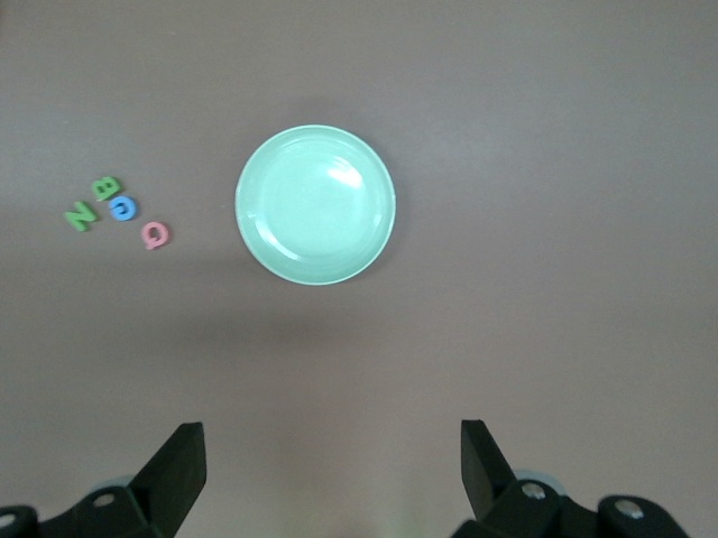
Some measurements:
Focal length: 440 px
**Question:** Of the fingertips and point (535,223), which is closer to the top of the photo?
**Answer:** point (535,223)

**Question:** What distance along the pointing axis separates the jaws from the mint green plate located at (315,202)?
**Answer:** 41.3 centimetres

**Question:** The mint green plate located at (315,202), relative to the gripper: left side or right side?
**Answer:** left

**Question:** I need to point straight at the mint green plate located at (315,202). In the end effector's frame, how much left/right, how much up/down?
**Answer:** 4.5 centimetres to the left, 10.1 centimetres up

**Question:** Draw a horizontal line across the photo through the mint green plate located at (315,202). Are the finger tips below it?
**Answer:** yes

